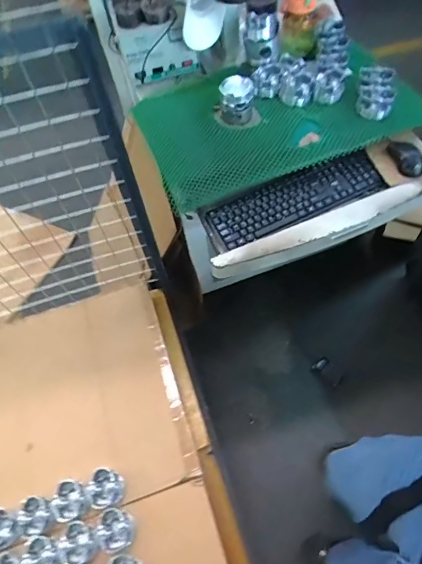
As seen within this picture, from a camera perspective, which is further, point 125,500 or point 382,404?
point 382,404

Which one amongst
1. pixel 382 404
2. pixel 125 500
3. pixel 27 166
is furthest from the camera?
pixel 382 404

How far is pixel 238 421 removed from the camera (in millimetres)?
1356

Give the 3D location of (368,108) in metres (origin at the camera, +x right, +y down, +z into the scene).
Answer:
(0.380, -0.420, 0.965)

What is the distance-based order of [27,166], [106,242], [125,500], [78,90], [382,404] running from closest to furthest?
[78,90] < [27,166] < [125,500] < [106,242] < [382,404]

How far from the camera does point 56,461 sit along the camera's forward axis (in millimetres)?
969

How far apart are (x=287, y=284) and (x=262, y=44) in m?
0.780

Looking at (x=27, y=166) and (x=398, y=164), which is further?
(x=398, y=164)

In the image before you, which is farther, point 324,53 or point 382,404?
point 382,404

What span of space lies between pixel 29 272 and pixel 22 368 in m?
0.261

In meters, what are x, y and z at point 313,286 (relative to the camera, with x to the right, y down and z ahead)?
(0.380, 0.017, 1.484)

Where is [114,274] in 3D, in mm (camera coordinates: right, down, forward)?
(-288, -21, 1196)

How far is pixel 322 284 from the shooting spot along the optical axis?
1.483 meters

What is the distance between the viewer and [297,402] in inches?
54.62

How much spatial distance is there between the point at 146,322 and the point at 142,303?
0.222 ft

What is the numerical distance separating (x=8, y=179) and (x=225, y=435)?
0.993m

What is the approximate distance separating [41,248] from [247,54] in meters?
0.736

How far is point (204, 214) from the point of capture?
0.953 meters

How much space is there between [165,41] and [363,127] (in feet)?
1.793

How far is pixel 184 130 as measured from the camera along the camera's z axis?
39.60 inches

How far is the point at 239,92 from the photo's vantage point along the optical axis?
0.945 metres

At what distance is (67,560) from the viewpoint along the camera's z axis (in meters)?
0.846

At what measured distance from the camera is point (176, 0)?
1.029 meters
